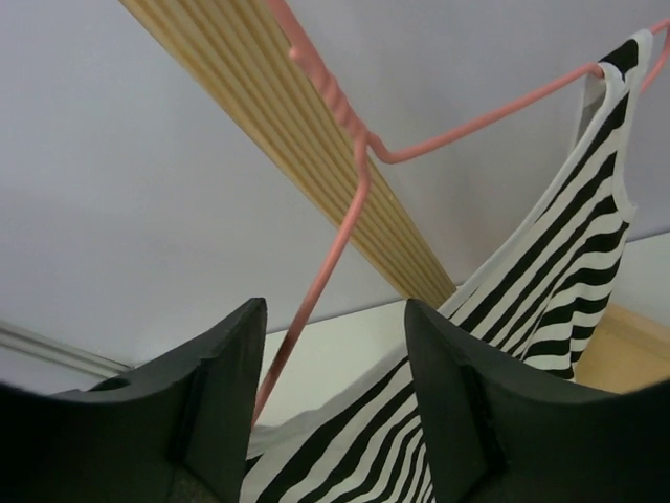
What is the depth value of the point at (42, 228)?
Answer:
46.3 cm
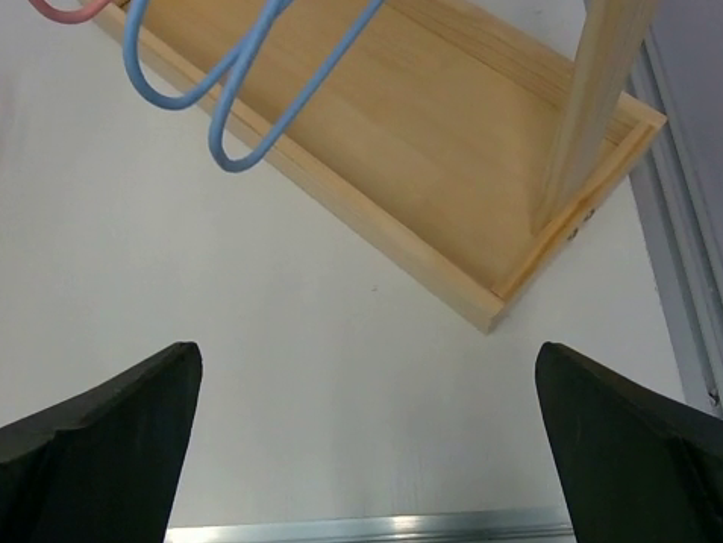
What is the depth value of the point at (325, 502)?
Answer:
46.1 cm
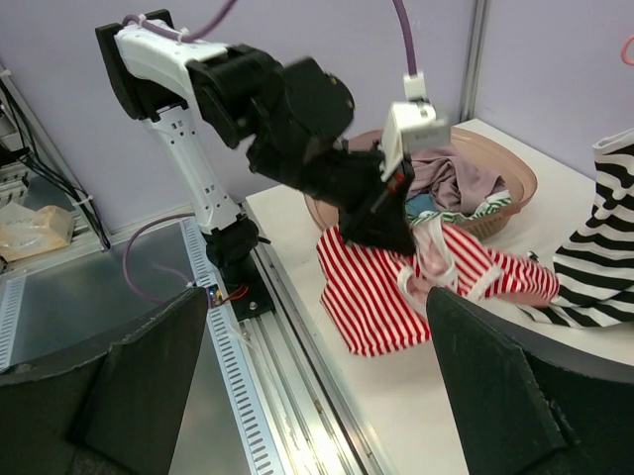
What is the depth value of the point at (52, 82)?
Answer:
68.2 cm
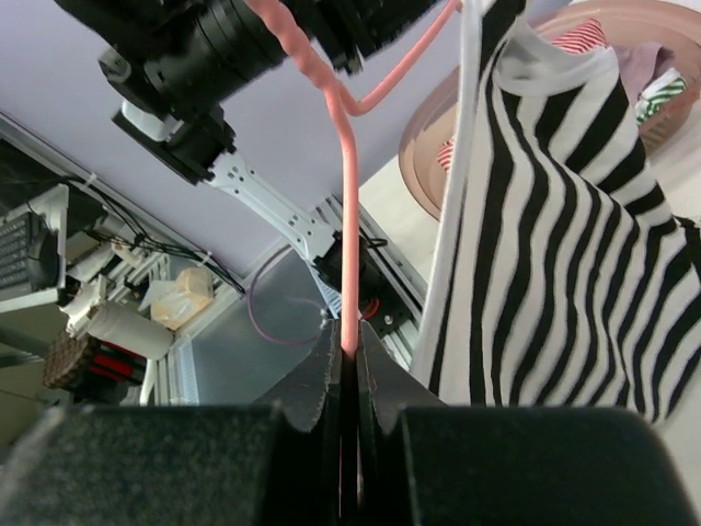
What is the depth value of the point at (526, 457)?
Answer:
3.1 cm
